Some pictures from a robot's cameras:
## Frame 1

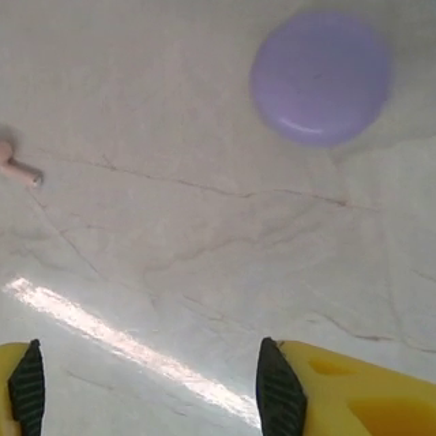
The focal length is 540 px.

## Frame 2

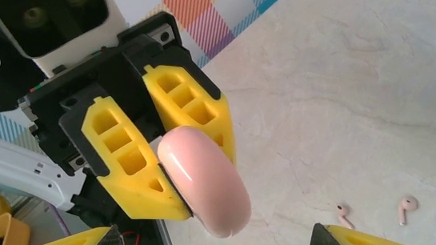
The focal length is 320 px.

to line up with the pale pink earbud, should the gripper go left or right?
right
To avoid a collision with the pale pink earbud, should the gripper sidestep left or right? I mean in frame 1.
right
